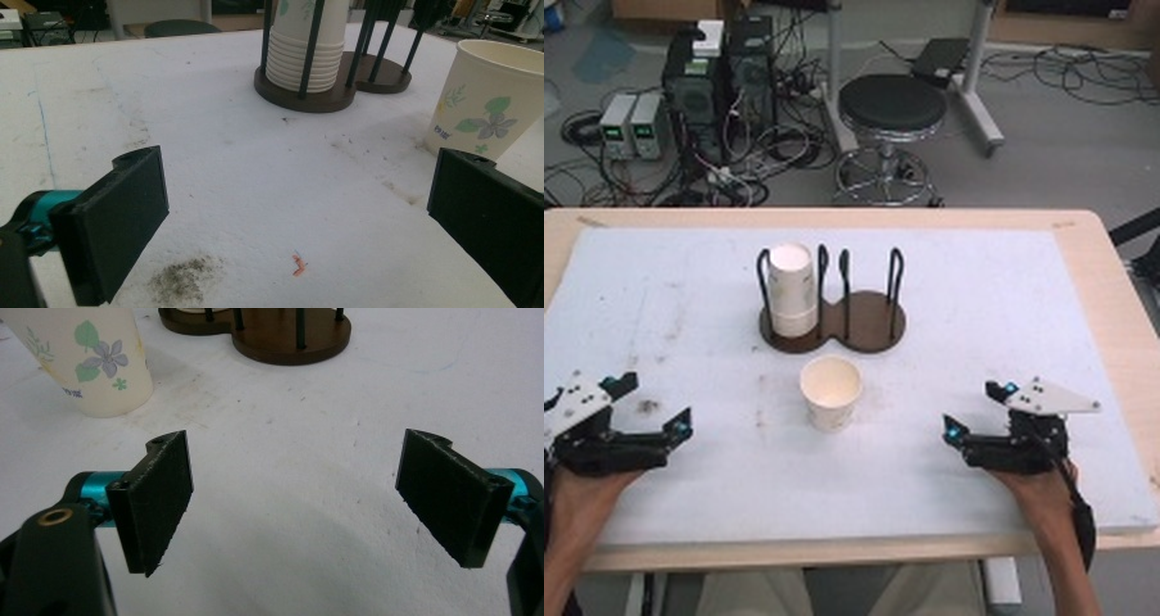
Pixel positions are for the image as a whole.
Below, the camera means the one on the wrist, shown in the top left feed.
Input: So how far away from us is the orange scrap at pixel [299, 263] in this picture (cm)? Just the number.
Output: 13.7
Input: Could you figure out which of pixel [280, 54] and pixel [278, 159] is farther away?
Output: pixel [280, 54]
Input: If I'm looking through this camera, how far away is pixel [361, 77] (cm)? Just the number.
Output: 31.6
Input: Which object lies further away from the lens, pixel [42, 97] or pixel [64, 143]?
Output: pixel [42, 97]
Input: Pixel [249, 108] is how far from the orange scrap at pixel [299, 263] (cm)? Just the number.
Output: 15.4
